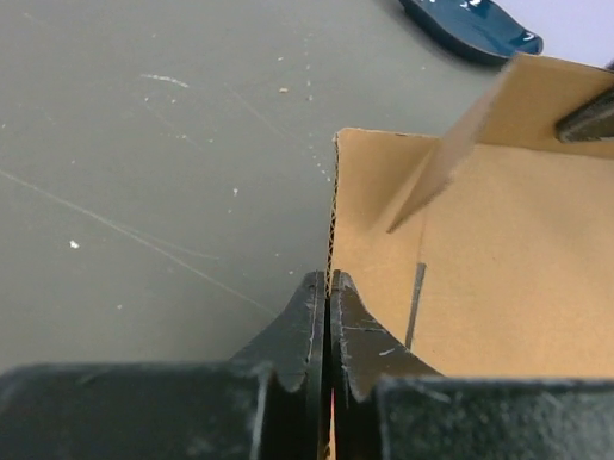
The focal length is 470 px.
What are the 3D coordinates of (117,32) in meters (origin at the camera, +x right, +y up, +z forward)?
(-0.172, 0.179, 0.425)

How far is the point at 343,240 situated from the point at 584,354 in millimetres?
129

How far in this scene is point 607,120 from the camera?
0.171 m

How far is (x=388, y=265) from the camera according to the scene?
0.680 ft

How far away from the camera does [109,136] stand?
348mm

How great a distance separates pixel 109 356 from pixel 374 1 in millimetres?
542

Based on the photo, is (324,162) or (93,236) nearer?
(93,236)

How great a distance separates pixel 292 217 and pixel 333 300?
230mm

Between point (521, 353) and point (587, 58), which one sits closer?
point (521, 353)

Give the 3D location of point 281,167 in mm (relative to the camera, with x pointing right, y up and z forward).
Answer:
(-20, 50, 373)

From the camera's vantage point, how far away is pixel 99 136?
34.6cm

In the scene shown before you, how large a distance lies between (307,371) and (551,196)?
0.192 m

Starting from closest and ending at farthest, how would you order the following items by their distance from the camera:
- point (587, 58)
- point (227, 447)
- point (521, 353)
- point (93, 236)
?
1. point (227, 447)
2. point (521, 353)
3. point (93, 236)
4. point (587, 58)

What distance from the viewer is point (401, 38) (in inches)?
21.97

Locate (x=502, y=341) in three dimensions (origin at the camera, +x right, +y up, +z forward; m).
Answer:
(0.090, -0.051, 0.211)

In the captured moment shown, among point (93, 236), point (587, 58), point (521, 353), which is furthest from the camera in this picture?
point (587, 58)

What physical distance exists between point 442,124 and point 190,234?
288 mm

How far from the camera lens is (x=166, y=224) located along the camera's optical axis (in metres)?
0.315

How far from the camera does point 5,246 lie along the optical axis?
10.93 inches

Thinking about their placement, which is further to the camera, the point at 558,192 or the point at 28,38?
the point at 28,38

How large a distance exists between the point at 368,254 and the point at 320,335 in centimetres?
11.3

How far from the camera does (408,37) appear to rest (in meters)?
0.565

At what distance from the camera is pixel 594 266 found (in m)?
0.221
